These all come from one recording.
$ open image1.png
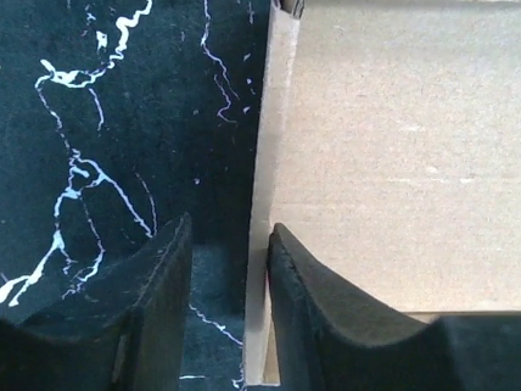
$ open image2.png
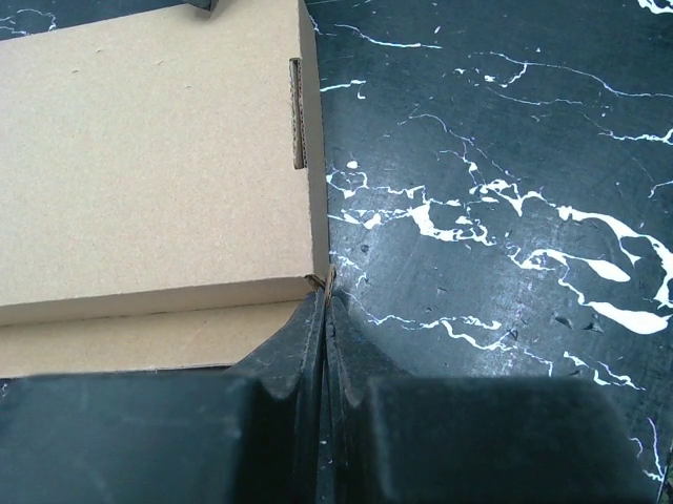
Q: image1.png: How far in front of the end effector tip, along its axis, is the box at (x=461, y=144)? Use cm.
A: Around 2.6 cm
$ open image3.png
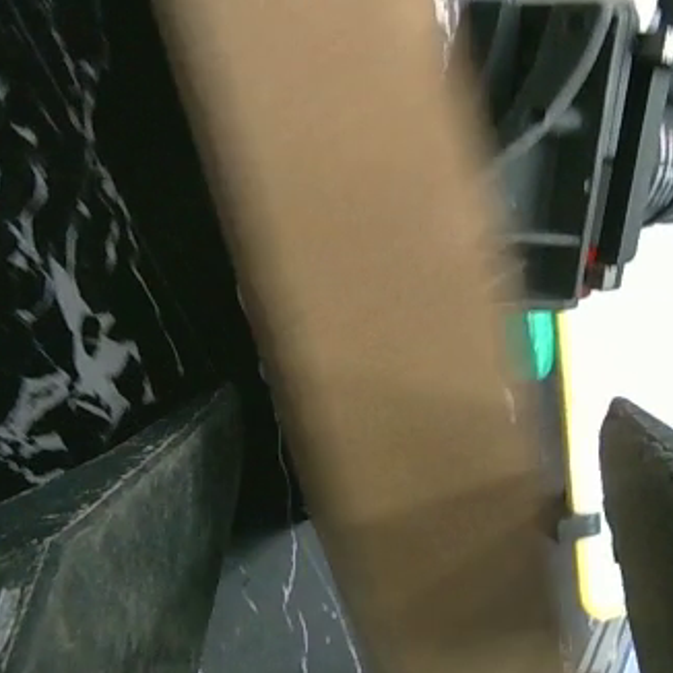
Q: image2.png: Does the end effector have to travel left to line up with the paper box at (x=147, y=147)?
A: Yes
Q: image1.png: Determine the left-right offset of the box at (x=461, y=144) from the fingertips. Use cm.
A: Right 7.6 cm
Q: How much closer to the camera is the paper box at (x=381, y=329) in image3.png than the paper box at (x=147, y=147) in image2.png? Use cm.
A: 2.6 cm
